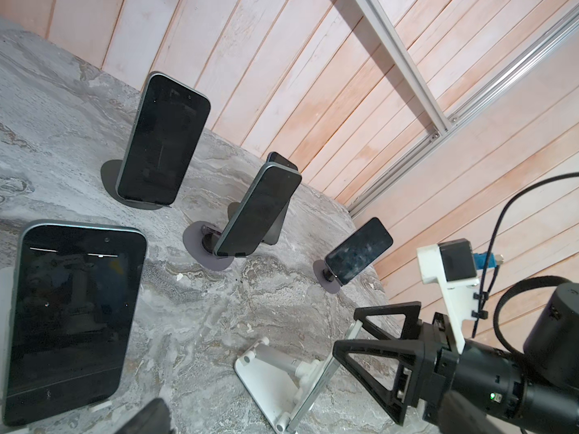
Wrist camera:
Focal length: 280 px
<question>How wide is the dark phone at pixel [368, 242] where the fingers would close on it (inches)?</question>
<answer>2.7 in</answer>
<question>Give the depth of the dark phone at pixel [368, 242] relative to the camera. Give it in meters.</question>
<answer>0.586 m</answer>
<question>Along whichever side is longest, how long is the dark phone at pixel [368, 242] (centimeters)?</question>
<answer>14.6 cm</answer>
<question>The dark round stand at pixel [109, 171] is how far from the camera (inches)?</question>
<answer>14.9 in</answer>
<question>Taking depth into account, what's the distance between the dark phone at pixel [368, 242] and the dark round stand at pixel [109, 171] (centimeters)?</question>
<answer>46.1 cm</answer>
